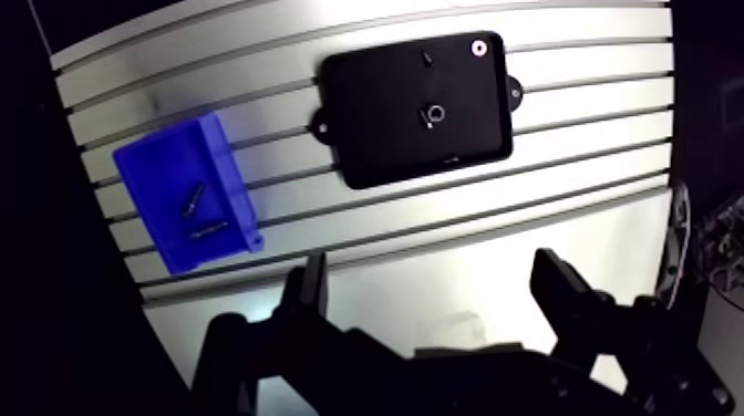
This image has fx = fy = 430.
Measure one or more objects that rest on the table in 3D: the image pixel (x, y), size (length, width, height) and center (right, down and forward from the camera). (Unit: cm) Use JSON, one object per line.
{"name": "blue plastic bin", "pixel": [184, 182], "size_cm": [15.9, 11.0, 7.8], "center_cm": [-18.8, -1.2, 42.7]}

